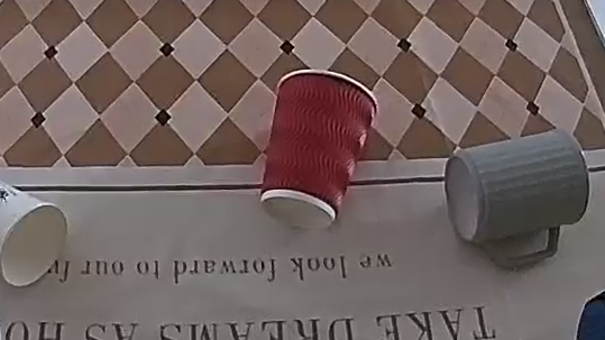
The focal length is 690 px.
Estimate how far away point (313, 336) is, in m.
0.517
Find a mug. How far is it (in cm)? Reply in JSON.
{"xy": [519, 194], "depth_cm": 52.1}
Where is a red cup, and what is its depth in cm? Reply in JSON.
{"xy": [317, 149], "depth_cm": 54.4}
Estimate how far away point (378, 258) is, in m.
0.561
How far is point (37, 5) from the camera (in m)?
0.720
